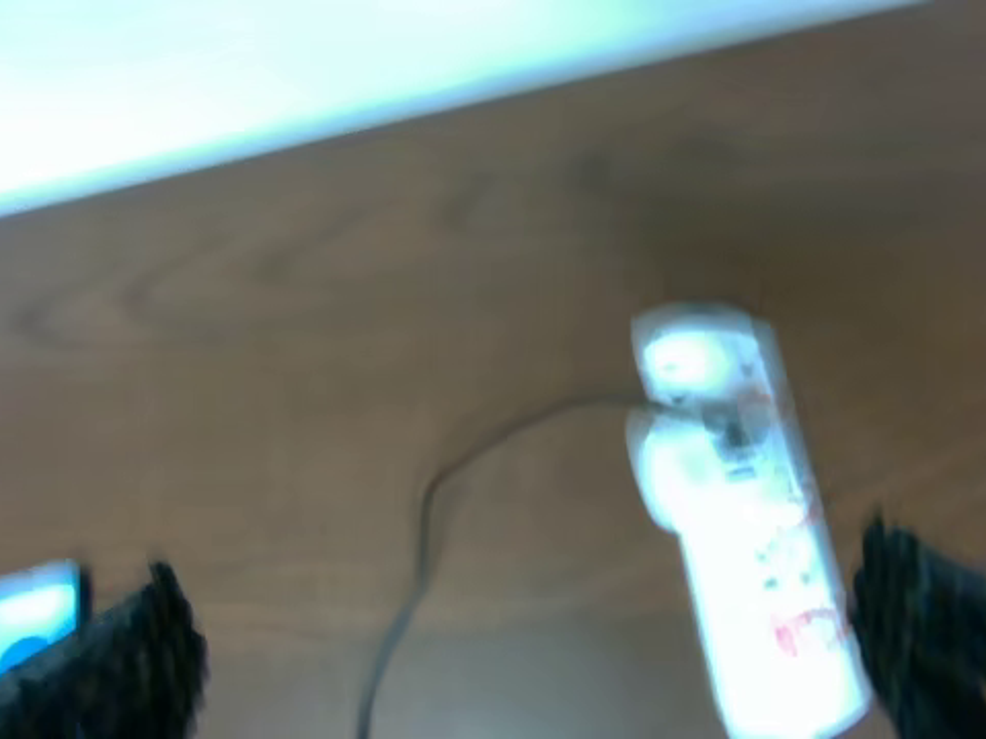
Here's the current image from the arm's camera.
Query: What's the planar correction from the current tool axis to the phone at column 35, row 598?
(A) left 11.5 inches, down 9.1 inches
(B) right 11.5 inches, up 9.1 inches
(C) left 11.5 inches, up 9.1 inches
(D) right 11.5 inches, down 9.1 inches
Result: A
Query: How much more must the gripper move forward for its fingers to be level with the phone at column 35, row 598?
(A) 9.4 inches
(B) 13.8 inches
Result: A
